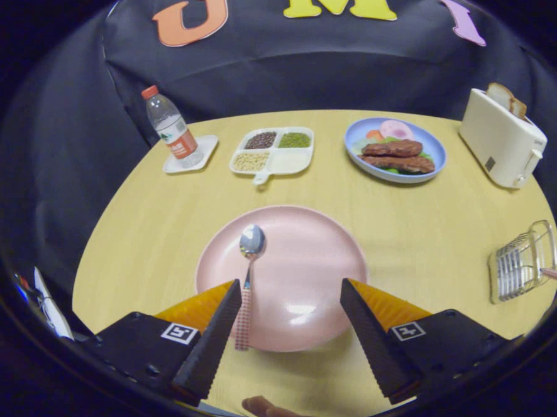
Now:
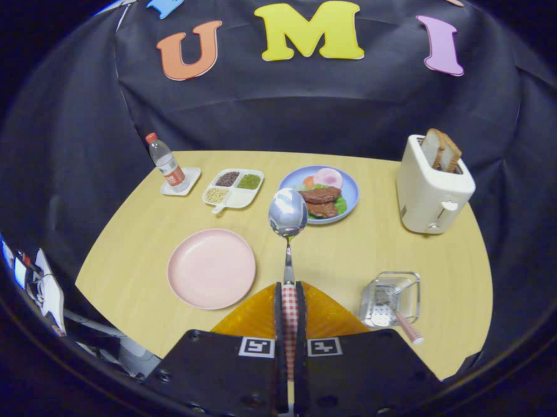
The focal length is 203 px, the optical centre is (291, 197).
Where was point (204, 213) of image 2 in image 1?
[237, 189]
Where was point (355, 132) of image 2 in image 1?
[395, 91]
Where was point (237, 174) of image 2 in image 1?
[274, 133]
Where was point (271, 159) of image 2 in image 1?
[311, 116]
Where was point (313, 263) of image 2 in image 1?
[427, 233]
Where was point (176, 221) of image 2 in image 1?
[194, 205]
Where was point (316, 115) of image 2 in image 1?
[352, 71]
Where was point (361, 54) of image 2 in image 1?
[394, 17]
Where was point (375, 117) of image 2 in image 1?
[414, 75]
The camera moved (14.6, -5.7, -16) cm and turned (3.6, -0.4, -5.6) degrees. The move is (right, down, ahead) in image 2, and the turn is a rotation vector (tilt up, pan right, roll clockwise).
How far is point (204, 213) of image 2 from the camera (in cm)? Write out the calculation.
Match in image 1: (237, 189)
Lens distortion: too large to triangulate
Depth by eye ≈ 52.4 cm
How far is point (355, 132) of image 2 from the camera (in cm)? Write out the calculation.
Match in image 1: (395, 91)
Lens distortion: too large to triangulate
Depth by eye ≈ 69.7 cm
